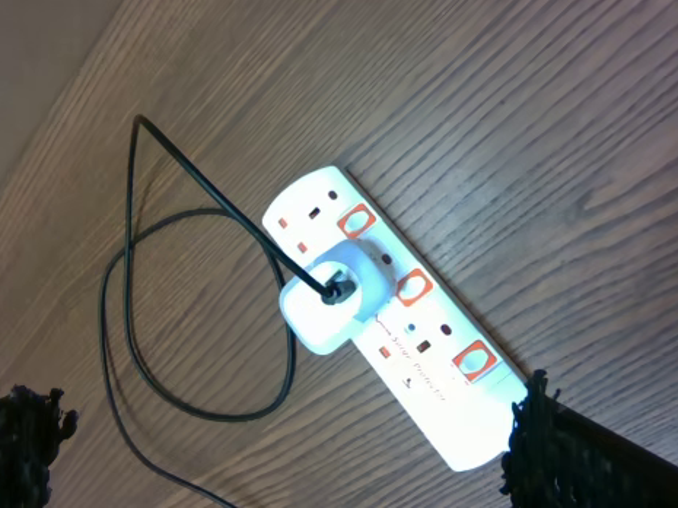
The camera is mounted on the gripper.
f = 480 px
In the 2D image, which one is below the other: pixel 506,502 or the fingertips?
Pixel 506,502
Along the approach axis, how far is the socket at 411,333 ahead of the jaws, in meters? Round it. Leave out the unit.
0.17
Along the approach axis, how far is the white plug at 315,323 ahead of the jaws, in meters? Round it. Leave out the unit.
0.17
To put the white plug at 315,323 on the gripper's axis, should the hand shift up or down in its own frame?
down
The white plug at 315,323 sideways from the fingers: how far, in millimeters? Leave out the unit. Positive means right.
15
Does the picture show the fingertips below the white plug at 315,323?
Yes
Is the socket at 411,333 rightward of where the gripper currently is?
Yes
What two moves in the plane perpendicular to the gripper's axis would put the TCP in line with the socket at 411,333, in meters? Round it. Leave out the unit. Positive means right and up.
(0.07, -0.10)
